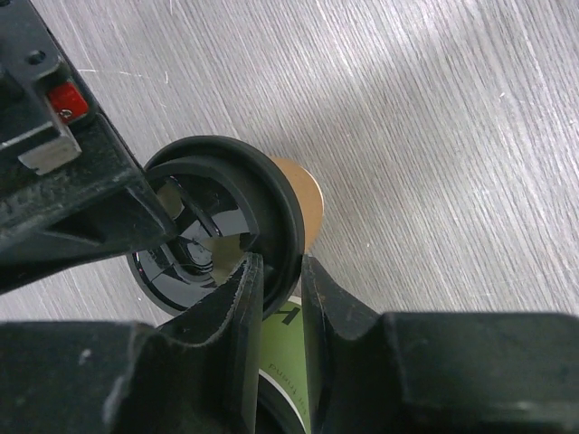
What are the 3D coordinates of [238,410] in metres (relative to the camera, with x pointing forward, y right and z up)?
(0.067, -0.010, -0.036)

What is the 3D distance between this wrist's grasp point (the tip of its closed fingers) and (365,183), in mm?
96

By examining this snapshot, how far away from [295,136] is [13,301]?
352 millimetres

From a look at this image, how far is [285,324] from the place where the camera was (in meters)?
0.21

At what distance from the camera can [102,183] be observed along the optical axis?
0.245 ft

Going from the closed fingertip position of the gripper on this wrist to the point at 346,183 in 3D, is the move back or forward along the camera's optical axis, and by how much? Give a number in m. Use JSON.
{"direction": "forward", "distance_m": 0.076}

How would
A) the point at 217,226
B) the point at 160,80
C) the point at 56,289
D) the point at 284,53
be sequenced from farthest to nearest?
1. the point at 56,289
2. the point at 160,80
3. the point at 284,53
4. the point at 217,226

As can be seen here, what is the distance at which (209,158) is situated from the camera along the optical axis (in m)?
0.15

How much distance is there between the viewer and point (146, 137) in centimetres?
27.0

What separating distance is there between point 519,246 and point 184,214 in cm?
18.1

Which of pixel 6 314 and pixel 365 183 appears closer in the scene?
pixel 365 183

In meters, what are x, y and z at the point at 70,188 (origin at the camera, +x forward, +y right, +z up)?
(0.072, -0.045, 0.006)

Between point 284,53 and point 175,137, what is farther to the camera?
point 175,137

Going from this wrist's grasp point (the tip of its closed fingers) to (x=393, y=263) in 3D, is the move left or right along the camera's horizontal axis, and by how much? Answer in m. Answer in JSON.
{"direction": "right", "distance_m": 0.068}

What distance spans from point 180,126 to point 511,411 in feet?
0.86

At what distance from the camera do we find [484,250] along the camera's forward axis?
0.672ft

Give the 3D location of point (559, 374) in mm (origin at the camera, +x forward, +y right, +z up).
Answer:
(32, 24, -14)

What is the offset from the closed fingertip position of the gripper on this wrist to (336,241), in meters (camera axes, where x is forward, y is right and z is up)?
(0.085, 0.033, 0.003)

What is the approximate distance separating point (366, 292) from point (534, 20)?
6.88 inches

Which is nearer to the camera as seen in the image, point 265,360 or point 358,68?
point 265,360

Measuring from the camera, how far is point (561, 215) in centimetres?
18.9

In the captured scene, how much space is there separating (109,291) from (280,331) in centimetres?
19.1

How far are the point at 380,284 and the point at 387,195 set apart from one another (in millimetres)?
58

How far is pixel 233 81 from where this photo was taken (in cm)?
23.8

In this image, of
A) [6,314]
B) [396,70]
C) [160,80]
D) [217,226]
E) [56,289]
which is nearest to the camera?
[217,226]

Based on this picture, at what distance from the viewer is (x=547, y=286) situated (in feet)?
0.65

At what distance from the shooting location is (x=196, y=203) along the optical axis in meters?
0.15
